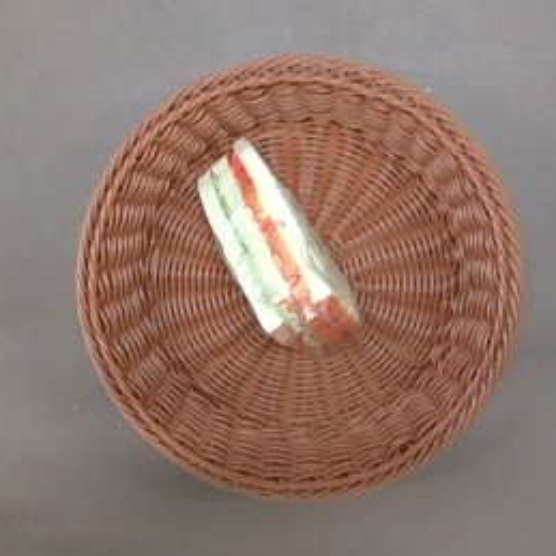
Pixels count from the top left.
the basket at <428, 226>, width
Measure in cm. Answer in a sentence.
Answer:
The physical width of the basket at <428, 226> comes out to 29.0cm.
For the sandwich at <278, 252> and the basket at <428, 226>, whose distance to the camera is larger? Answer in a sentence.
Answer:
Of the sandwich at <278, 252> and the basket at <428, 226>, the camera is farther from the basket.
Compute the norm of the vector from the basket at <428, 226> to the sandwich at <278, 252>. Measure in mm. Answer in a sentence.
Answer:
The distance of the basket at <428, 226> from the sandwich at <278, 252> is about 138mm.
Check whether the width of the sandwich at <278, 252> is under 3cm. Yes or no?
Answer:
no
